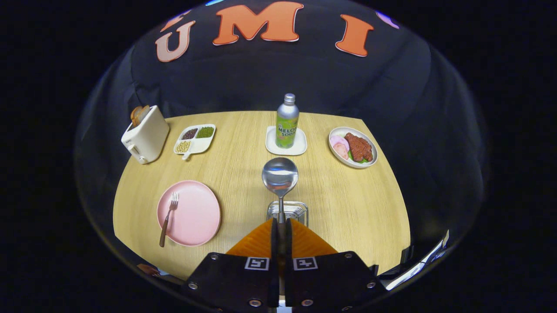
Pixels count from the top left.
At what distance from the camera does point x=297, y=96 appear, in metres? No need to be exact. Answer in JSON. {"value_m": 0.61}
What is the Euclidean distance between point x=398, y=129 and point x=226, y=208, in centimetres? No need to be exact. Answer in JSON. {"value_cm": 94}
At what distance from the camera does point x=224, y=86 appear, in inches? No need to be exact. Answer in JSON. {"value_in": 22}
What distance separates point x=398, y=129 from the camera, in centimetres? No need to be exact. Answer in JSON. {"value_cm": 60}
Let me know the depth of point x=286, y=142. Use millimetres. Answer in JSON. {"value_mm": 431}
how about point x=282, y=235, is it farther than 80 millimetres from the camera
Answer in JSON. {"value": true}
